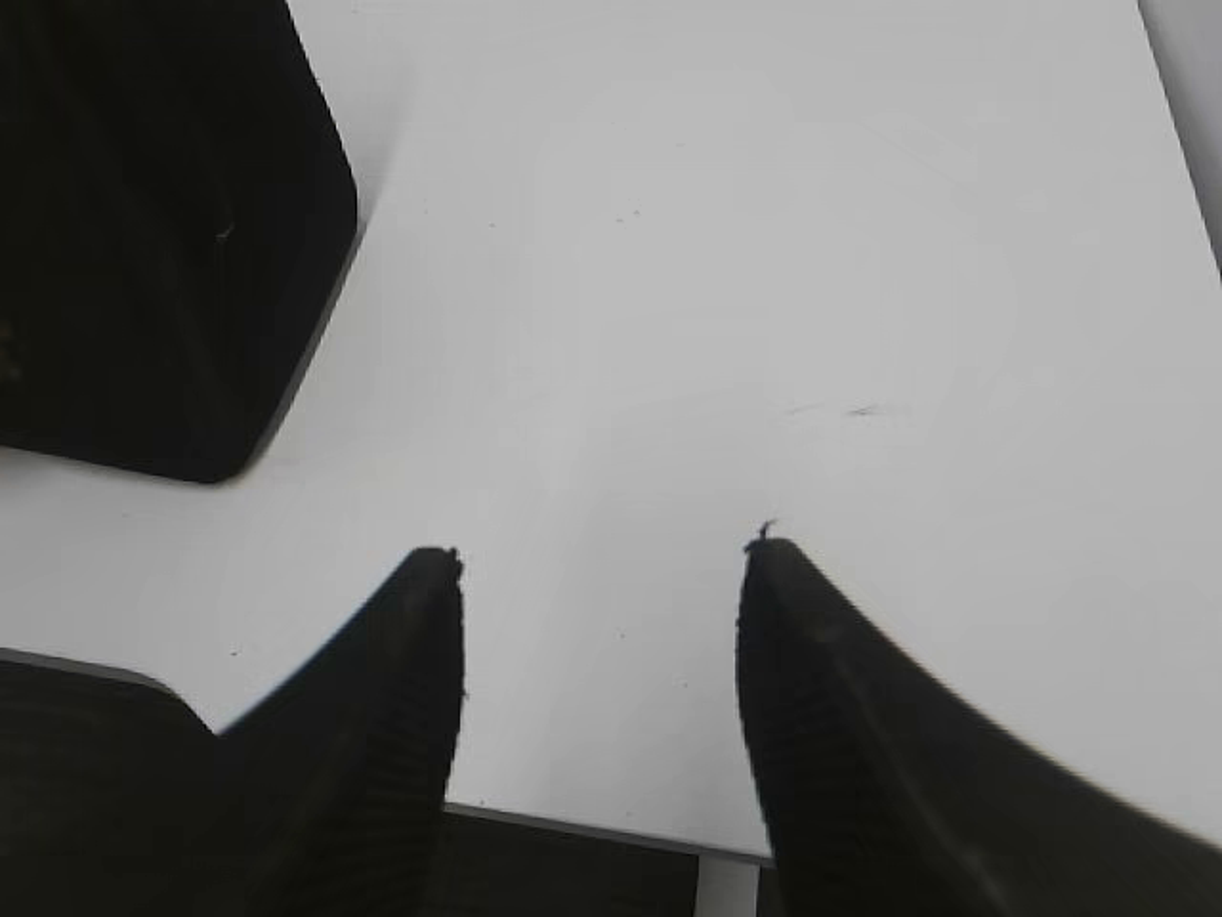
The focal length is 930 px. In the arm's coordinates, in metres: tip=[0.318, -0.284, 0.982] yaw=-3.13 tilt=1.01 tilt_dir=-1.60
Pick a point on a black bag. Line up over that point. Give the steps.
Black bag: pixel (153, 230)
Going straight down, the gripper lands at: (556, 878)
Offset right in the picture ≈ -0.146 m
Offset up in the picture ≈ 0.198 m
Picture right, in the arm's axes = (cos(yaw), sin(yaw)) = (cos(-3.13), sin(-3.13)) = (-1.000, -0.012)
Picture up, in the arm's axes = (-sin(yaw), cos(yaw)) = (0.012, -1.000)
Move = offset right × picture right + offset up × picture up = -0.146 × (-1.000, -0.012) + 0.198 × (0.012, -1.000) = (0.148, -0.196) m
New position = tip + move = (0.318, -0.284) + (0.148, -0.196) = (0.466, -0.480) m
Distance to move = √(0.148² + (-0.196)²) = 0.246 m
Lined up to begin with (within 0.02 m)? 0.246 ≥ 0.02, so no
